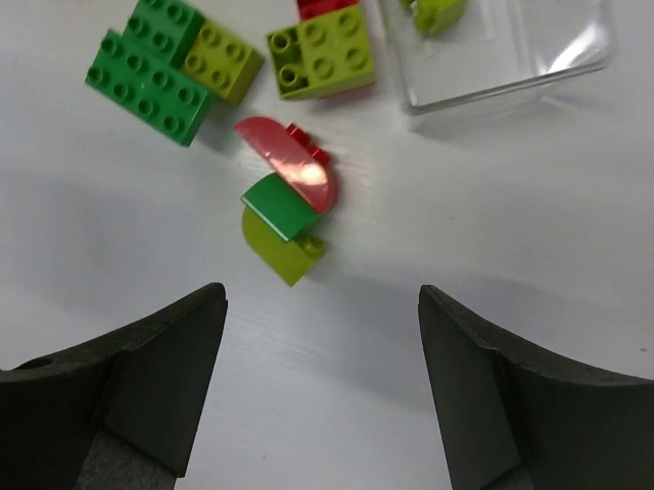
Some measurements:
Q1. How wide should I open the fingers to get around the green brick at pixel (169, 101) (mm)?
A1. Approx. 30 mm

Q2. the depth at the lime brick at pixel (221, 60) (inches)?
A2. Approx. 8.4 in

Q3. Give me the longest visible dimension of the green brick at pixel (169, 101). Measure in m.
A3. Approx. 0.064 m

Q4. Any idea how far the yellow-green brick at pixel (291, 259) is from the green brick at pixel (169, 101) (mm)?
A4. Approx. 101 mm

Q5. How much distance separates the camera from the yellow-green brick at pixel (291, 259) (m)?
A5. Approx. 0.208 m

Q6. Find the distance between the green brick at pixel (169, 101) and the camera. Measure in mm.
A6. Approx. 201 mm

